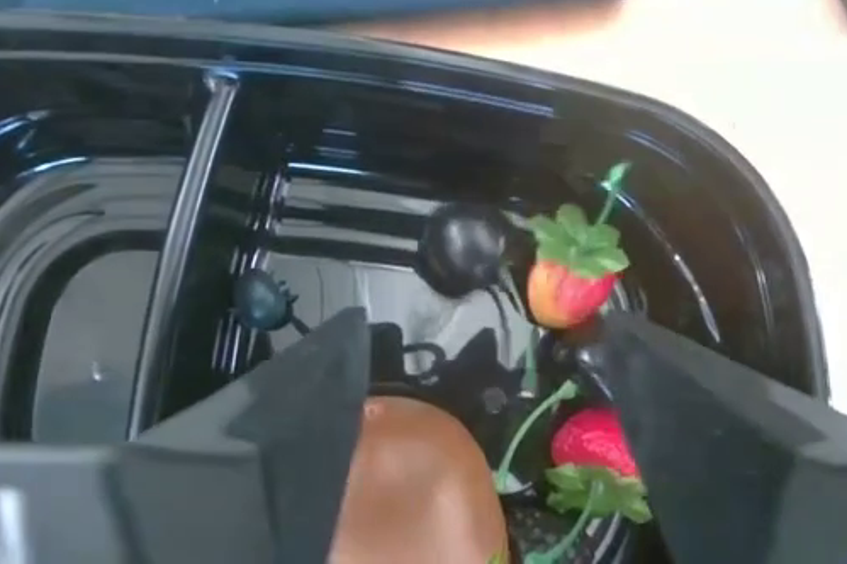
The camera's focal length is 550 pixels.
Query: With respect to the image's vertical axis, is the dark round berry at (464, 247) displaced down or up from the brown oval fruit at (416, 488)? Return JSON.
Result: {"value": "up"}
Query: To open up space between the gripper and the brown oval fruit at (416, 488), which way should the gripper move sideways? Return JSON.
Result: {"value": "right"}
